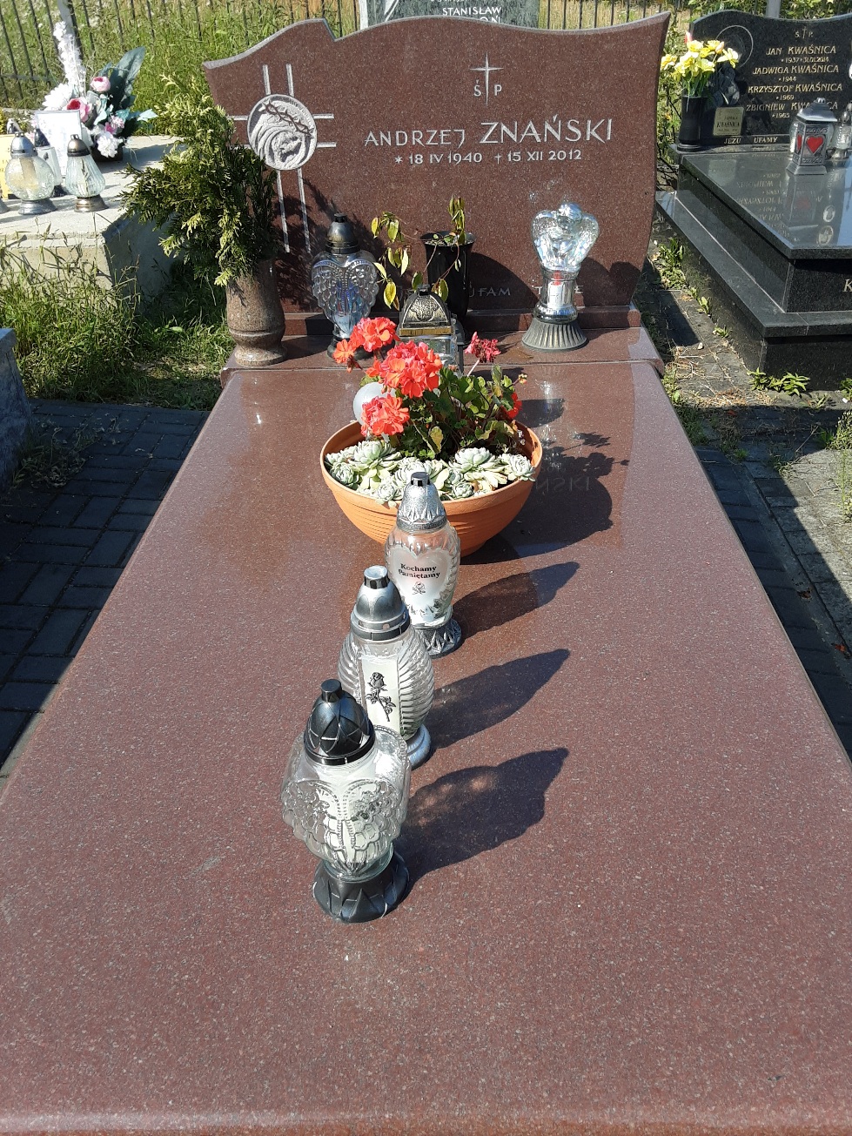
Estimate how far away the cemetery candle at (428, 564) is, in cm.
128.5
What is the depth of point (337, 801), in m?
0.871
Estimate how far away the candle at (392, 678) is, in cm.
111.0
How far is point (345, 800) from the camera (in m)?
0.871
